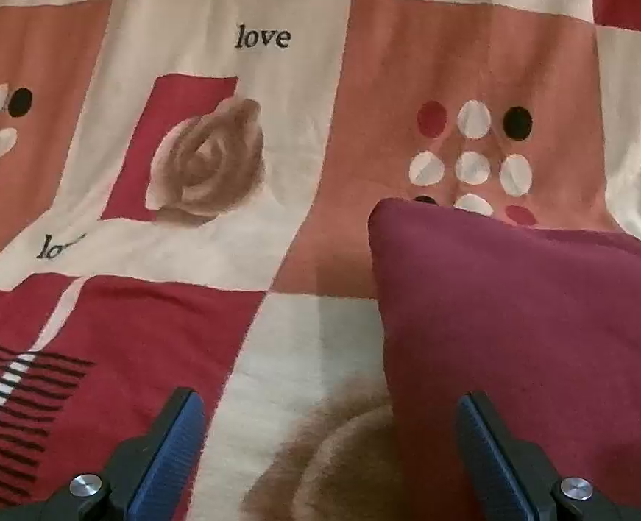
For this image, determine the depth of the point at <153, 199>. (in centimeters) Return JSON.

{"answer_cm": 36.9}

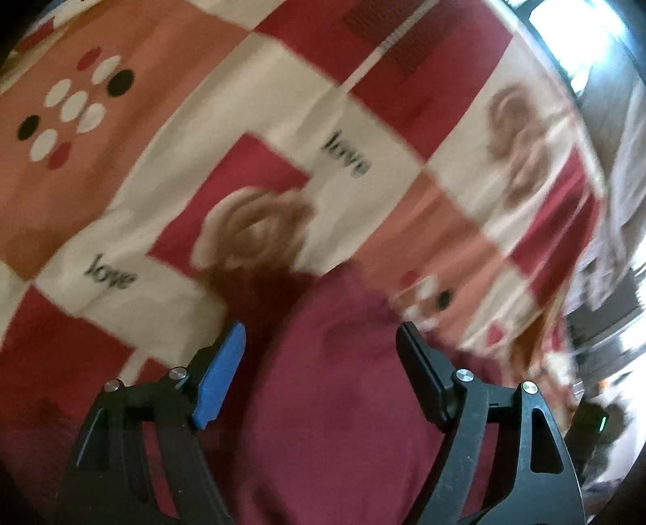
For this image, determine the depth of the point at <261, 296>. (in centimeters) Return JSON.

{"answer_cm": 22.5}

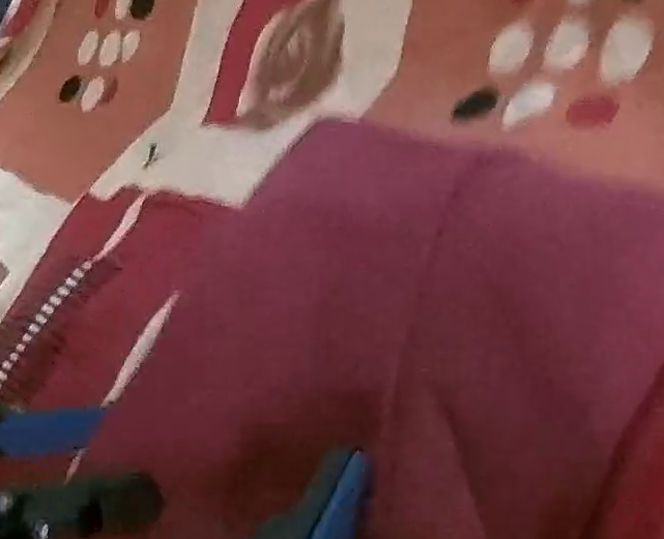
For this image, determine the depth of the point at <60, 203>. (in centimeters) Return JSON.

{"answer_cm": 57.8}

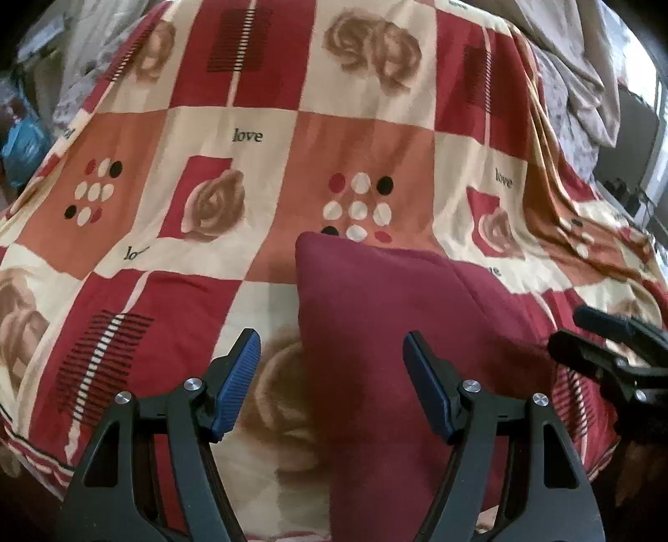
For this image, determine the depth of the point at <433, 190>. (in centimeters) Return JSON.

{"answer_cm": 40.0}

